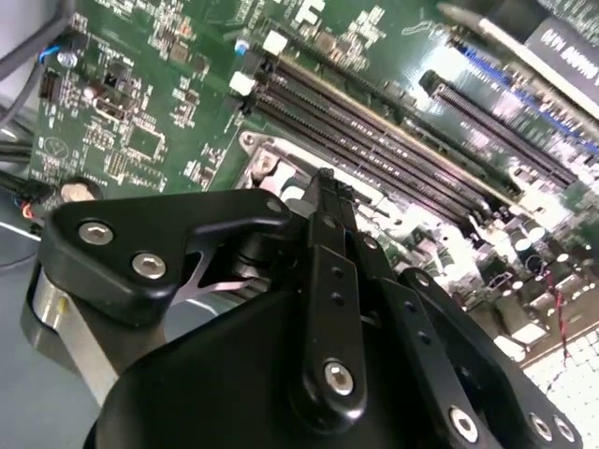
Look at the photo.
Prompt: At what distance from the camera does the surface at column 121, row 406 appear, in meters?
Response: Depth: 0.051 meters.

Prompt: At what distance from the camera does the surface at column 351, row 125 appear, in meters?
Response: Depth: 0.177 meters.

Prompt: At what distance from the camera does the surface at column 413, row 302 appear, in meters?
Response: Depth: 0.093 meters.

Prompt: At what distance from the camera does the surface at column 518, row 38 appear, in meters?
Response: Depth: 0.091 meters.

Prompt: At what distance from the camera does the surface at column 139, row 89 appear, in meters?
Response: Depth: 0.173 meters.

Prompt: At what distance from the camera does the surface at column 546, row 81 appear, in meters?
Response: Depth: 0.098 meters.

